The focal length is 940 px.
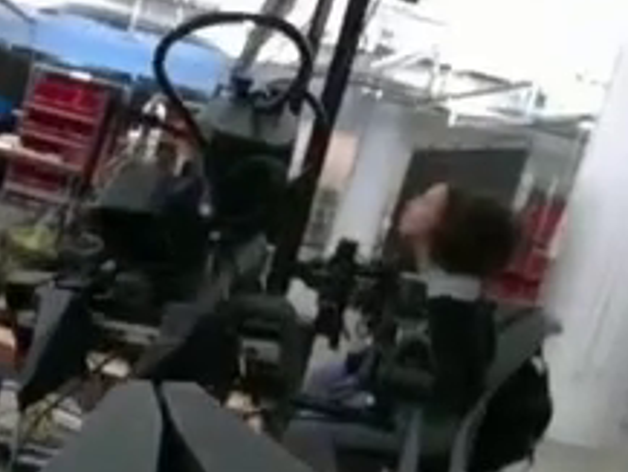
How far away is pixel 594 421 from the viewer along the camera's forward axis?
17.418 ft

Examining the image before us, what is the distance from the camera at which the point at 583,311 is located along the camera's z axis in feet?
17.15

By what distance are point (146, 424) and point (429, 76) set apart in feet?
17.63

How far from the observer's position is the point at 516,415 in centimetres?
299.7

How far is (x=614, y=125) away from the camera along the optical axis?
5.17m

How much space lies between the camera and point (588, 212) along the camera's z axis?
17.095ft

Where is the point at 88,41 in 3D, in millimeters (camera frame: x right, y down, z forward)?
(-1300, -1125, 5316)

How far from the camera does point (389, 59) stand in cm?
531.8

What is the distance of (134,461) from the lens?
8.0 centimetres

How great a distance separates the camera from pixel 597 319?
521.3 centimetres

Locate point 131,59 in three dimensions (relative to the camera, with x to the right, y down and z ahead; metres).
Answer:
(-1.051, -1.019, 5.348)

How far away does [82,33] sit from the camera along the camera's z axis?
17.425 feet

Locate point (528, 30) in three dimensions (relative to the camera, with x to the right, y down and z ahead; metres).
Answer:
(1.068, -1.069, 5.322)

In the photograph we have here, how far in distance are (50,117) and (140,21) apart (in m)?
0.75
